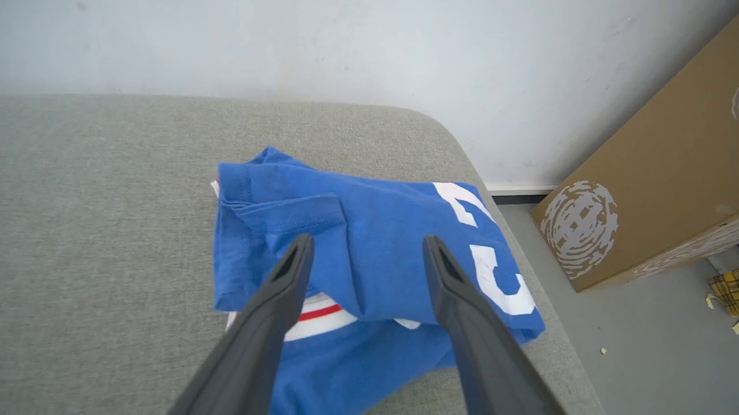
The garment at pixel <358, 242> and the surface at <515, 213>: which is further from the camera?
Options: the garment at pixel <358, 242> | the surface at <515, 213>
the surface at <515, 213>
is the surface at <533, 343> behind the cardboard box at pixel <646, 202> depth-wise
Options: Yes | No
No
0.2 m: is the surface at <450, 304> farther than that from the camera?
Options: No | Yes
No
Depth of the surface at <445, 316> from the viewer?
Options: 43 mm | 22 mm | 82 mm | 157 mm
82 mm
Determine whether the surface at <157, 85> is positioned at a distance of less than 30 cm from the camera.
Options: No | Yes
No
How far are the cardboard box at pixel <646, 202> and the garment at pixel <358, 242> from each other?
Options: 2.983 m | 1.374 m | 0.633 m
0.633 m
